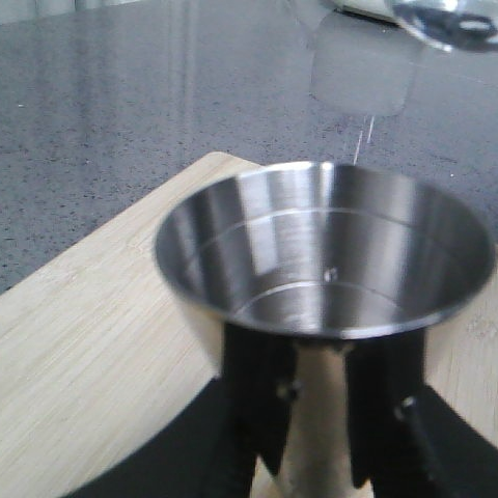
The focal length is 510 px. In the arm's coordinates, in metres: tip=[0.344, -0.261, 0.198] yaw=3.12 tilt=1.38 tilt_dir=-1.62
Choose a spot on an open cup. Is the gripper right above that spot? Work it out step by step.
Open cup: pixel (327, 259)
Spot straight below the gripper: (316, 373)
Offset right in the image: about -0.001 m
Offset up in the image: about 0.014 m
Image right, in the arm's axes = (cos(yaw), sin(yaw)) = (cos(3.12), sin(3.12)) = (-1.000, 0.022)
Image up, in the arm's axes = (-sin(yaw), cos(yaw)) = (-0.022, -1.000)
Move = offset right * image right + offset up * image up = -0.001 * (-1.000, 0.022) + 0.014 * (-0.022, -1.000) = (0.001, -0.014) m
New position = tip + move = (0.344, -0.261) + (0.001, -0.014) = (0.345, -0.275) m
Distance to move = sqrt(0.001^2 + (-0.014)^2) = 0.014 m
Lined up (within 0.02 m)? 0.014 < 0.02, so yes
